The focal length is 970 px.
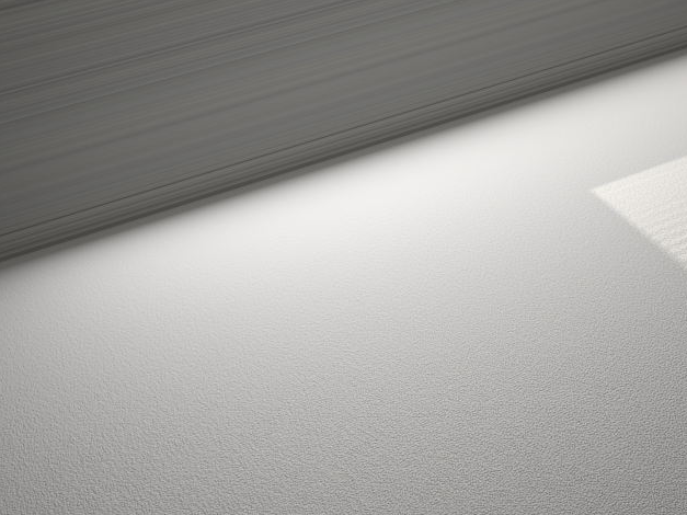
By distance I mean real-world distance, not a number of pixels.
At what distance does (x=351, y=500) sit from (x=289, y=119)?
2137 mm

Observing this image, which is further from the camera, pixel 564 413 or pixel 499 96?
pixel 499 96

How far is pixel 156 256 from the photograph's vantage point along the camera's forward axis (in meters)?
3.22

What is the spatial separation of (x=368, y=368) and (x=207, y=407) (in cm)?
38

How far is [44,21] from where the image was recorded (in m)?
3.28

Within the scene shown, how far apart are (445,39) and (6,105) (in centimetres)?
173

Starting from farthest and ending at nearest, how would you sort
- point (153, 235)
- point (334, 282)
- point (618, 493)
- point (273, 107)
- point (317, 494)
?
1. point (273, 107)
2. point (153, 235)
3. point (334, 282)
4. point (317, 494)
5. point (618, 493)

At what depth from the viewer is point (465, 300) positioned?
2503mm

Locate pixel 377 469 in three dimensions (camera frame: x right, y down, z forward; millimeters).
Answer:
(65, 410, 1922)

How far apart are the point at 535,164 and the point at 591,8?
115cm

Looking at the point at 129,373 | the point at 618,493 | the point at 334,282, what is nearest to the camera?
the point at 618,493

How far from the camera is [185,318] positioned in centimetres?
273

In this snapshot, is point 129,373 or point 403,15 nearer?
point 129,373

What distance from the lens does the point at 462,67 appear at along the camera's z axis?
3.96 meters

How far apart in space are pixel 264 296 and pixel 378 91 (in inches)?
54.3

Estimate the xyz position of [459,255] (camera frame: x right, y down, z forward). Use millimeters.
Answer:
(328, -6, 2764)

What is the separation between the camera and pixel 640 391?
1996mm

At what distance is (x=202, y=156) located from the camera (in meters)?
3.64

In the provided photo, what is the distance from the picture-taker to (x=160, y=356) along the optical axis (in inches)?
100

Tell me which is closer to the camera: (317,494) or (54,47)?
(317,494)

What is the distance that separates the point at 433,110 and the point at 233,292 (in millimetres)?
1498

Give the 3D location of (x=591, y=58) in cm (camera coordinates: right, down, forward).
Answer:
(107, -86, 418)

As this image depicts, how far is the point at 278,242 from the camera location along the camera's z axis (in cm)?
312
